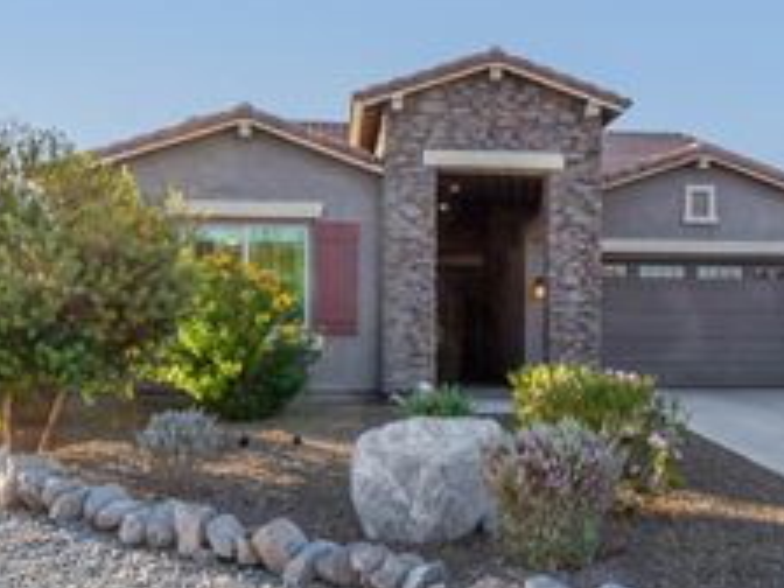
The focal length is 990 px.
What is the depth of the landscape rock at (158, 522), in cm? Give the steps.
Endpoints: (159, 501), (160, 550)
Actual size ≈ 30.2 cm
Apparent size = √((160 − 159)² + (550 − 501)²) = 49 px
Distance from the camera = focal length × actual size ÷ apparent size = 990 × 30.2 ÷ 49 = 610.2 cm
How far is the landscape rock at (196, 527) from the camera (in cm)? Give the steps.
Endpoints: (193, 503), (193, 558)
Actual size ≈ 33.9 cm
Apparent size = 558 − 503 = 55 px
Distance from the camera = focal length × actual size ÷ apparent size = 990 × 33.9 ÷ 55 = 610.2 cm
